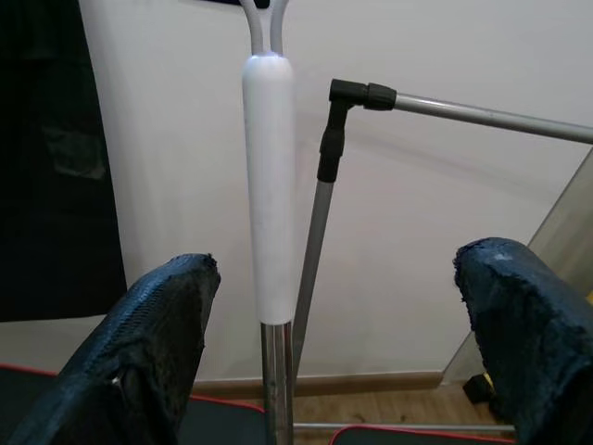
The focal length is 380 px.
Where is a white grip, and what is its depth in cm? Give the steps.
Position in the image: (279, 166)
Edges: (248, 189), (293, 188)
Span in pixels = sqrt((293 - 248)^2 + (189 - 188)^2) = 45 px
Actual span: about 2.0 cm
Depth = focal length * actual span / span in pixels = 380 * 2.0 / 45 = 16.9 cm
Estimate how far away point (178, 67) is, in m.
0.442
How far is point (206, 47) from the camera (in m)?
0.434
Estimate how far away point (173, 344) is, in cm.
7.4
